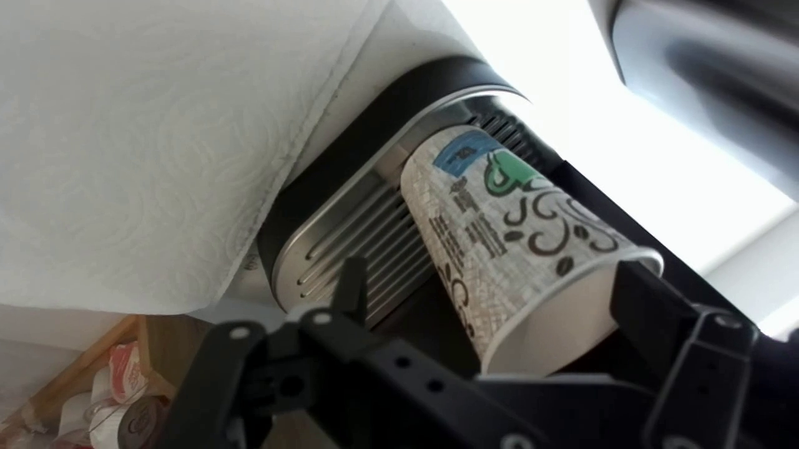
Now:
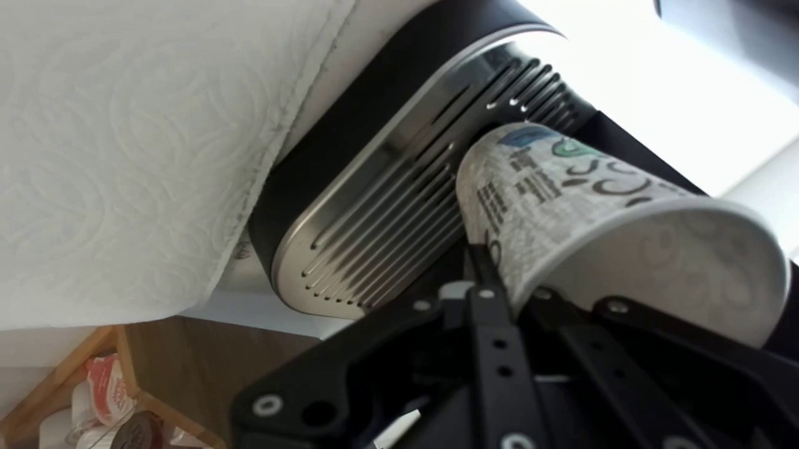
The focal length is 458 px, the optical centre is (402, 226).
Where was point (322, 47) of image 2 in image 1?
[325, 95]
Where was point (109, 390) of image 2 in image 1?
[126, 372]
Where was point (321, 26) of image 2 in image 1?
[324, 80]
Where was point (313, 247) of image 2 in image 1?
[308, 257]
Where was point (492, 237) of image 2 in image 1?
moved
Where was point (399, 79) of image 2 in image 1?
[384, 123]
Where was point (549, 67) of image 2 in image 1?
[512, 120]
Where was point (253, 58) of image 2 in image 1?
[270, 101]
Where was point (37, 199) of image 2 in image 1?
[95, 199]
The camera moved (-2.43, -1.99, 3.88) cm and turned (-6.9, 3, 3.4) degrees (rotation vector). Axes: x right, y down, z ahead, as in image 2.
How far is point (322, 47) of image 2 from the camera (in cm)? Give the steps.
In image 1: (325, 95)
Lens distortion: small
Corrected for the turn = (325, 95) rotated by (6.9, -3, -3.4) degrees = (286, 37)
Parallax in x = 286 - 322 = -36 px
Pixels from centre = 286 - 402 = -116 px
Depth = (focal length * move right - pixels from centre * move ahead) / parallax = (458 * (-2.43) - (-116) * 3.88) / (-36) = (-1112.94 - (-450.08)) / (-36) = -662.86 / (-36) = 18.4 cm
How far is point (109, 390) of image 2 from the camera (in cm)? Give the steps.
In image 1: (126, 372)
Lens distortion: small
Corrected for the turn = (126, 372) rotated by (6.9, -3, -3.4) degrees = (110, 334)
Parallax in y = 334 - 390 = -56 px
Pixels from centre = 334 - 226 = 108 px
Depth = (focal length * move down - pixels from centre * move ahead) / parallax = (458 * (-1.99) - 108 * 3.88) / (-56) = (-911.42 - 419.04) / (-56) = -1330.46 / (-56) = 23.8 cm
